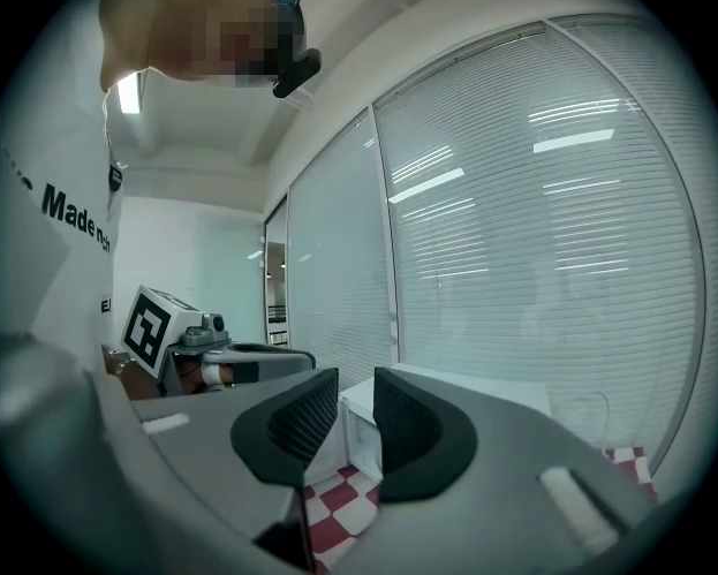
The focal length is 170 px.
Estimate depth: the point at (297, 143). Use meters. Round it. Just the number.

1.5

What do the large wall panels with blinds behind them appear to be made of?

Clear glass

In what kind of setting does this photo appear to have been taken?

It appears to have been taken indoors, in an office-like room with partition walls.

What distance is the spot located at (488, 388) from the camera at, in meters? Round it. Just the number.

0.4

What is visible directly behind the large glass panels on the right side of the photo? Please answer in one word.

Blinds

How much further from the lens than the point at (202, 229) is the point at (250, 173), in meters? Round it. Just the number.

0.4

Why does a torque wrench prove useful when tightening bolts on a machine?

It allows the user to tighten each bolt to a specified torque, which helps prevent both loosening and damage.

